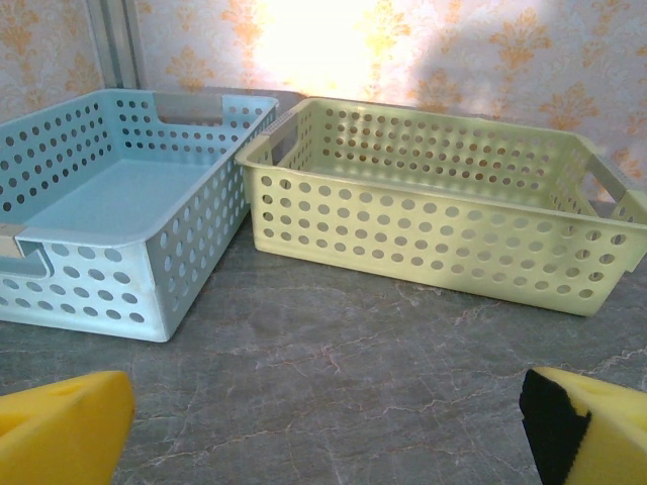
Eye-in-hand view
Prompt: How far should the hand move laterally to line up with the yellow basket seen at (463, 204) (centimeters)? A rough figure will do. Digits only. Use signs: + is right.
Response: +9

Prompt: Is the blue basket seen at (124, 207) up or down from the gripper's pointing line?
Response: down

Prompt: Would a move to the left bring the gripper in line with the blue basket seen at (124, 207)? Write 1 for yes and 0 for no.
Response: 1

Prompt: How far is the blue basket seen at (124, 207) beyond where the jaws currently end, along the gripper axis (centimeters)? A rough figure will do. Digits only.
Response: 29

